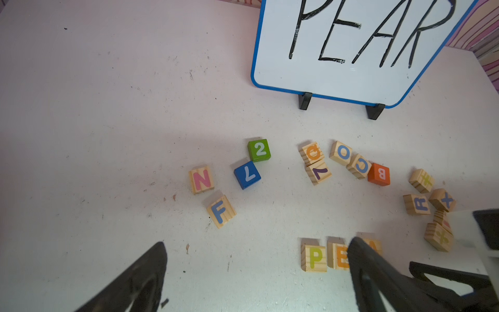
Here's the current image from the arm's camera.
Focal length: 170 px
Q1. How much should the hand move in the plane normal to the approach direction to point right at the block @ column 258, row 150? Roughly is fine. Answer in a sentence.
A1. The alignment correction needed for the block @ column 258, row 150 in the gripper's own frame is 1 in to the right and 1 in down.

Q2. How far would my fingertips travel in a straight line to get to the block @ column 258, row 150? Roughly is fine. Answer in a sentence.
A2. From the fingertips, the distance to the block @ column 258, row 150 comes to 7 in.

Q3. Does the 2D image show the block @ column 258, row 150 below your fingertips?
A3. No.

